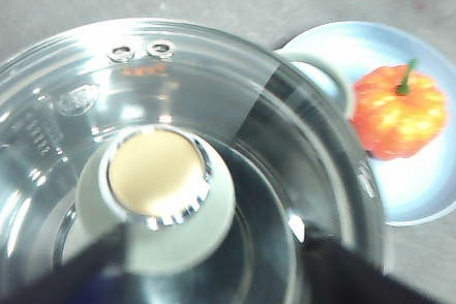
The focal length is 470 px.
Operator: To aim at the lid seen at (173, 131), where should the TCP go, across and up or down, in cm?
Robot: left 1.7, up 0.8
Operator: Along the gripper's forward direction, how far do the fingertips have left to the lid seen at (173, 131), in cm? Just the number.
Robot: 6.9
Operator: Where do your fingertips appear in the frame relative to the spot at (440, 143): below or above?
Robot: below
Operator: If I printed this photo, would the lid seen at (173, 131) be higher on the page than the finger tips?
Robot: yes
